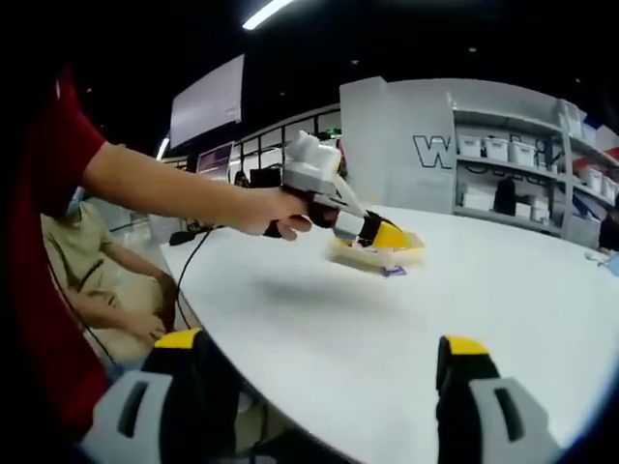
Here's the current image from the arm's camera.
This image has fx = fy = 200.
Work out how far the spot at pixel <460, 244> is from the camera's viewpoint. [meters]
0.485 m.
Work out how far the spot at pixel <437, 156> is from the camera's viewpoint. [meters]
2.153 m.
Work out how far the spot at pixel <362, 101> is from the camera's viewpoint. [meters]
2.310 m.
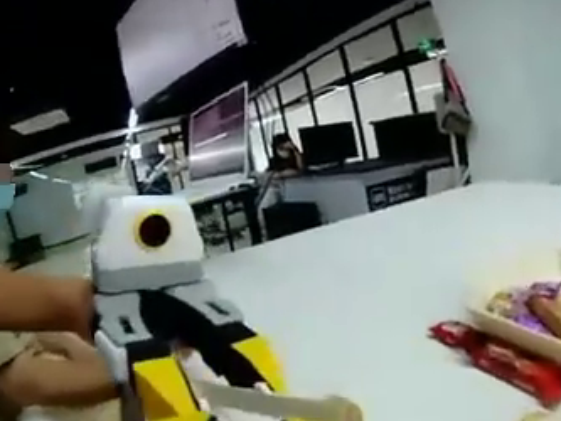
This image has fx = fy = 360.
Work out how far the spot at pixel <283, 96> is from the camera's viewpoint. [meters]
5.136 m.
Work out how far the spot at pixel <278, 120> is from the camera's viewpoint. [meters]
5.296 m.
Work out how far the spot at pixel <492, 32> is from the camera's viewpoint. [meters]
1.958 m.
